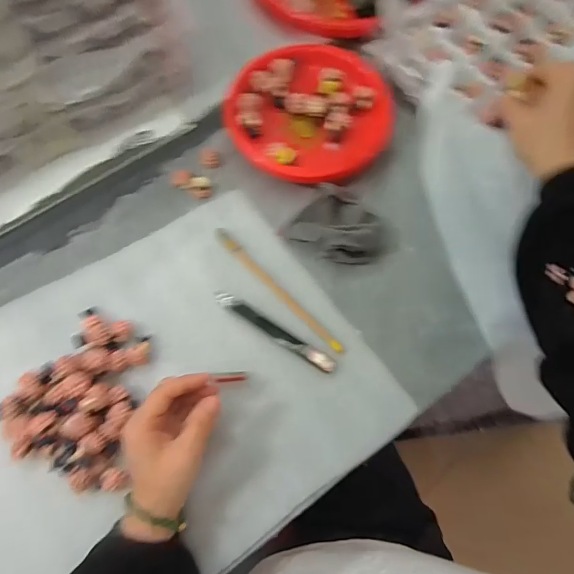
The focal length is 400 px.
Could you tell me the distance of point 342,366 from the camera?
393 millimetres

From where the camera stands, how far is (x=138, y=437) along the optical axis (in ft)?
0.975

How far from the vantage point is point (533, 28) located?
519 mm

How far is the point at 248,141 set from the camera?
1.548 feet

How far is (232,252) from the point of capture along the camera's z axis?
43.2cm

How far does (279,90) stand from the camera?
49.3 centimetres

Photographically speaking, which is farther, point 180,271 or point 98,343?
point 180,271

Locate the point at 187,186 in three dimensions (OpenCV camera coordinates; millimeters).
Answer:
(-112, -110, 459)

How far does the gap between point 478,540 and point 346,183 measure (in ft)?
3.180

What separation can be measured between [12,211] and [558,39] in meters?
0.647

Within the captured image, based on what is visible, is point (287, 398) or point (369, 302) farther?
point (369, 302)

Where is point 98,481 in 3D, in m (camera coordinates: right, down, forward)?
(-0.169, 0.175, 0.336)

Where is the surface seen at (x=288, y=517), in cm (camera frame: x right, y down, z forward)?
(0.1, 21.0, 34.4)

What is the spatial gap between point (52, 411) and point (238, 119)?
0.362 metres

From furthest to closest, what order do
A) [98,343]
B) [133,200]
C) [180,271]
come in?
[133,200] > [180,271] > [98,343]

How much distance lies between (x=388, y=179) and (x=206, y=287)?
23.4 cm

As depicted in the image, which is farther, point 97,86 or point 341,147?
point 341,147

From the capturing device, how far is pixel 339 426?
0.374m

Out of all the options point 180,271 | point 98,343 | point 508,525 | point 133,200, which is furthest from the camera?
point 508,525

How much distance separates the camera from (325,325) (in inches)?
16.17

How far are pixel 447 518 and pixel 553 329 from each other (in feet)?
2.894

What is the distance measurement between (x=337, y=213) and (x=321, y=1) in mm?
322

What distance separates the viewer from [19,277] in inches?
16.73
